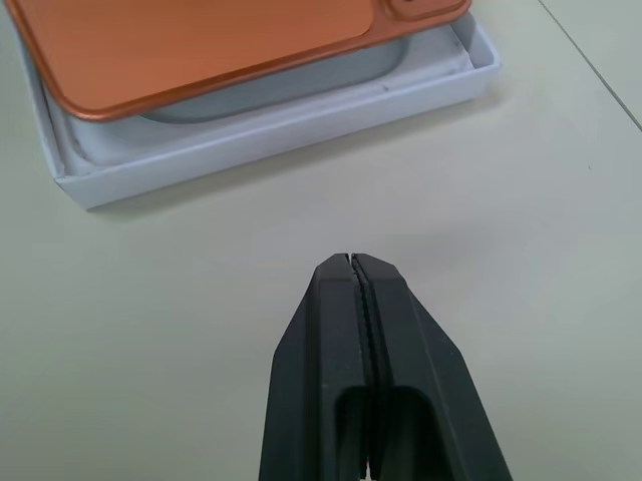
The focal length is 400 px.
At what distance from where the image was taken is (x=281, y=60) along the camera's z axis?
0.519ft

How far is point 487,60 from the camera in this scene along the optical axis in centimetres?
18.8

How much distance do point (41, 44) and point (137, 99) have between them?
0.041 metres

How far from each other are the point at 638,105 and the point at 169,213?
247mm

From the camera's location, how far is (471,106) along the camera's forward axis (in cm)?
19.9

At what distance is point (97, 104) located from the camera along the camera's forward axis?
0.465 feet

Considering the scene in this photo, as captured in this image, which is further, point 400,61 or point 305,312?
point 400,61

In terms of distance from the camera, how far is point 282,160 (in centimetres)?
17.9

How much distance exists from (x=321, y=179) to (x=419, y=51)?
8.3 cm

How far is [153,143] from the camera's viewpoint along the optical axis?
16.5cm

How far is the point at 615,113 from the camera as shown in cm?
20.8

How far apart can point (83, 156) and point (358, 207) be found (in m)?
0.118

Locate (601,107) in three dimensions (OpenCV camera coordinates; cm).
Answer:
(15.2, -7.1, 20.8)

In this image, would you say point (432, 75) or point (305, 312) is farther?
point (432, 75)

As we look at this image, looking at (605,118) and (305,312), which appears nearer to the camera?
(305,312)

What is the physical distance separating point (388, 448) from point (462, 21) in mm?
204

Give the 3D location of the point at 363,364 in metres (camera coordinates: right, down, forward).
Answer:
(0.008, 0.020, 0.062)

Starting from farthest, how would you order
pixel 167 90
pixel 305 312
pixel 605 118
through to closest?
pixel 605 118 > pixel 167 90 > pixel 305 312

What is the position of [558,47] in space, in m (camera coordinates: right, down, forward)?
(0.135, -0.107, 0.217)

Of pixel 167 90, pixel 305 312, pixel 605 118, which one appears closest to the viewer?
pixel 305 312

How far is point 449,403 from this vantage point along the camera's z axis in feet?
0.189

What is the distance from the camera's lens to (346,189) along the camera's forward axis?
0.178 metres
